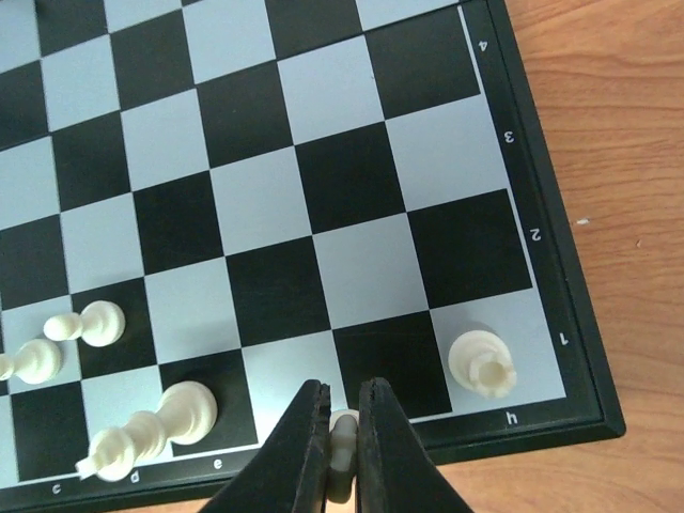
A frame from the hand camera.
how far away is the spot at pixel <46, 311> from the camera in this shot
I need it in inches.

6.1 in

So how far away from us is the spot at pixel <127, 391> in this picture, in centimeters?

14.6 cm

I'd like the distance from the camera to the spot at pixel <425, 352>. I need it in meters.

0.129 m

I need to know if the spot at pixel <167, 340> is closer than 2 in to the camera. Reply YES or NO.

NO

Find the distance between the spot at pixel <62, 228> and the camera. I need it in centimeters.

15.7 cm

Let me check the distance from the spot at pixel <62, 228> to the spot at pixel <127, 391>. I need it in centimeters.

6.7 cm

